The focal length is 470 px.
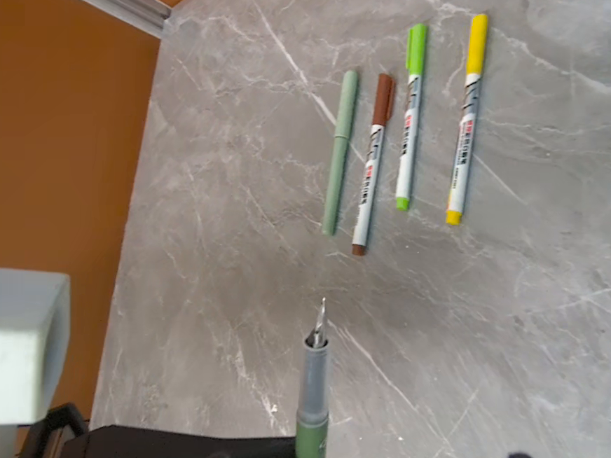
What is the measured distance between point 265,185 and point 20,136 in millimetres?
431

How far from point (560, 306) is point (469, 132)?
0.404ft

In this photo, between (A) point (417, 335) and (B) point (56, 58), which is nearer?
(A) point (417, 335)

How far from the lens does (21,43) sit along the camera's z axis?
729 millimetres

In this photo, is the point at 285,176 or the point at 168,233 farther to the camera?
the point at 168,233

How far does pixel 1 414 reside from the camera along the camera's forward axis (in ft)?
0.444

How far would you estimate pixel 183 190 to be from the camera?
636 mm

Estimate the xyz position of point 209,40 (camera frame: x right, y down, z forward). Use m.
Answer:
(-0.130, -0.246, 0.675)

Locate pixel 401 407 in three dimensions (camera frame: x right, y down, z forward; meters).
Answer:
(0.067, 0.114, 0.321)

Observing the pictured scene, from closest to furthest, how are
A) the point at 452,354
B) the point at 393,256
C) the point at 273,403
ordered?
the point at 452,354
the point at 393,256
the point at 273,403

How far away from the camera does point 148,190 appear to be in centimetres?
72.3

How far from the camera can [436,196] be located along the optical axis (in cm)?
33.2

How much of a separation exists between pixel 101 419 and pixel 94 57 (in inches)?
19.74

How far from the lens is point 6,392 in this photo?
0.439ft

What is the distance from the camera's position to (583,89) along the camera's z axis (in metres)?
0.262

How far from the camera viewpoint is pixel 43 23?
2.445 ft

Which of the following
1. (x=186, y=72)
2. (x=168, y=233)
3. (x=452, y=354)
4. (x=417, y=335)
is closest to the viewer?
(x=452, y=354)

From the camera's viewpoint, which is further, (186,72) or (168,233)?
(186,72)

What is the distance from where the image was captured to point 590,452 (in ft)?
0.748

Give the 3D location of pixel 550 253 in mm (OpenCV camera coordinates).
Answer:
(144, 13, 261)

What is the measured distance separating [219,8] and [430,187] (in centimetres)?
46.9

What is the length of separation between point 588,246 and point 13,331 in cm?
25.8

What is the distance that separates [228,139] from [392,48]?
0.820 feet
